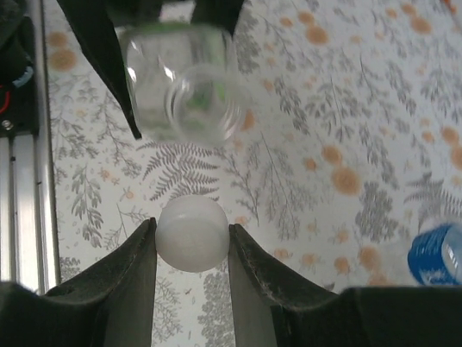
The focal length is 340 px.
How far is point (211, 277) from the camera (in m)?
0.397
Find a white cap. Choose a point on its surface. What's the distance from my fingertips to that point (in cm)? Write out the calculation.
Where the fingertips would meet: pixel (194, 230), depth ≈ 14.9 cm
White cap: pixel (193, 226), depth ≈ 14.0 cm
Forward = object depth − fingertip depth = 14.0 − 14.9 = -0.9 cm
Right of the fingertips ≈ 0.0 cm
Down from the fingertips ≈ -0.3 cm
Total distance = √(forward² + right² + down²) = √((-0.9)² + 0.0² + (-0.3)²) = 0.9 cm
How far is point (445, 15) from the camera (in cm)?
61.5
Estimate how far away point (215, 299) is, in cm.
38.7
